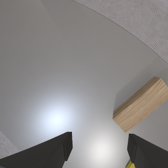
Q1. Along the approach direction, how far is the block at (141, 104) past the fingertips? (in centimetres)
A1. 16.6 cm

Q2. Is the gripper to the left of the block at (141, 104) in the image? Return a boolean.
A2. True

